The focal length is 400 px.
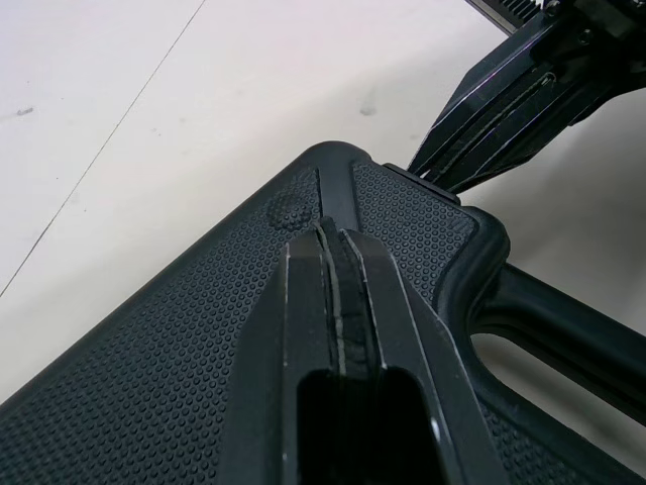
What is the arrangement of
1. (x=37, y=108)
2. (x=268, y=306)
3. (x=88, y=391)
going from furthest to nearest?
(x=37, y=108) > (x=88, y=391) > (x=268, y=306)

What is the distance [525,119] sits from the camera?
4.82 inches

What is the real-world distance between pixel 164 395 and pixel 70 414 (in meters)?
0.022

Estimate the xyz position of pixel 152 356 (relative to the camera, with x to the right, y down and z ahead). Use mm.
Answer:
(-40, 27, 94)

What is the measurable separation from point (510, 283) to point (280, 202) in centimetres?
6.8

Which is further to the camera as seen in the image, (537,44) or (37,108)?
(37,108)

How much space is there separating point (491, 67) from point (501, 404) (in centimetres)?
10.1

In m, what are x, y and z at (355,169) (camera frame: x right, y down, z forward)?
(0.010, -0.022, 0.120)

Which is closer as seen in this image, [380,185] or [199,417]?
[199,417]

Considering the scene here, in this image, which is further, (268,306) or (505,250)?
(505,250)

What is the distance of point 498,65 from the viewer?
0.407 ft

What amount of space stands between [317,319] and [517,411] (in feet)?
0.153

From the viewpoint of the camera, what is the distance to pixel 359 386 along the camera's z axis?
5.7 cm

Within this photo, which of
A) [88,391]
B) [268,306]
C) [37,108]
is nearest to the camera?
[268,306]

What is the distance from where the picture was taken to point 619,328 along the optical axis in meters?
0.100

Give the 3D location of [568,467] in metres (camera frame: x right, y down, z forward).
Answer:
(0.044, 0.041, 0.071)

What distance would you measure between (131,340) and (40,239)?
141 millimetres

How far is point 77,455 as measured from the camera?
3.29 inches

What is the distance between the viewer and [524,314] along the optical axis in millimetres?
106

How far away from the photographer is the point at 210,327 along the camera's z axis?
95mm

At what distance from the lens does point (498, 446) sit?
0.074 m

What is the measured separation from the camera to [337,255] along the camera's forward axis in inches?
3.01
